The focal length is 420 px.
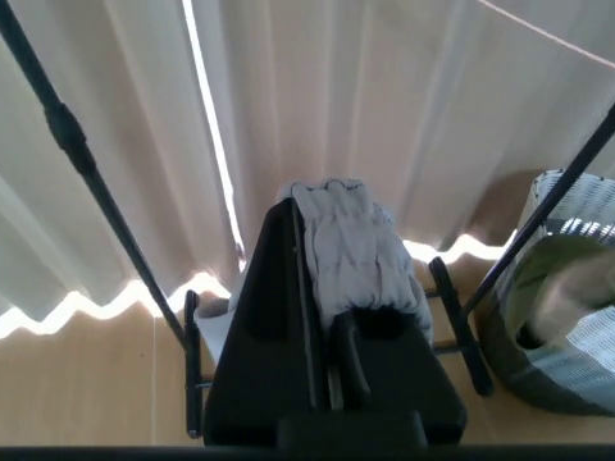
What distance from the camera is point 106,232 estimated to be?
3.132 ft

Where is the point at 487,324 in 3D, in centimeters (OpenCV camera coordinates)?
(45.9, 24.1, 110.6)

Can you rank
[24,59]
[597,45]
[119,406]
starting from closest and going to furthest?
1. [24,59]
2. [597,45]
3. [119,406]

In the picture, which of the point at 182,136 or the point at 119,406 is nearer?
the point at 182,136

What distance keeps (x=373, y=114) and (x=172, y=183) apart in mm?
433

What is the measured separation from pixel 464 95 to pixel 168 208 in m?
0.651

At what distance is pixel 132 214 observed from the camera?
0.865 m

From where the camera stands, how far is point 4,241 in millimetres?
907

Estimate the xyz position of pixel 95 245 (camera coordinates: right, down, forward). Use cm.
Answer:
(-51.0, 3.4, 96.7)

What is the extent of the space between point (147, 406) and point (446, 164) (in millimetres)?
944

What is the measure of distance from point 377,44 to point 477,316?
0.805m

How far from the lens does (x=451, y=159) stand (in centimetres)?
93.1

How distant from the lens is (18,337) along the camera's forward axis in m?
1.147

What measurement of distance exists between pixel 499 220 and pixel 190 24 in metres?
0.961

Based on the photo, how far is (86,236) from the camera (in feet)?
3.039

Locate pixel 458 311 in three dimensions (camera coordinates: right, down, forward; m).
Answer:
(0.413, 0.223, 1.187)

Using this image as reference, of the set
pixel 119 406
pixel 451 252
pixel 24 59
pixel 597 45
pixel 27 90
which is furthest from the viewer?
pixel 451 252

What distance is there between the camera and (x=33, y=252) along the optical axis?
3.185 feet

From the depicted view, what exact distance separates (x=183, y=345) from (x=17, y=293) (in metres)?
0.472

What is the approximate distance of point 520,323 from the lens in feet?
2.605

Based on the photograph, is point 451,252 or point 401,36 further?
point 451,252

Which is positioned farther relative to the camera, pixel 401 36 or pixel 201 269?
pixel 201 269

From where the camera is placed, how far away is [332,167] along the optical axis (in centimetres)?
85.9
